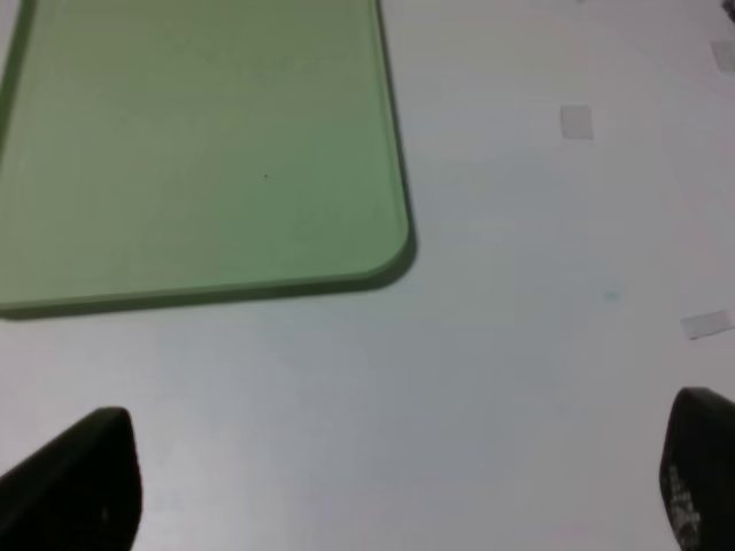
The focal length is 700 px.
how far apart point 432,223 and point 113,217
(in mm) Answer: 195mm
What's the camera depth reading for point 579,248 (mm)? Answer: 415mm
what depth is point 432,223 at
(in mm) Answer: 426mm
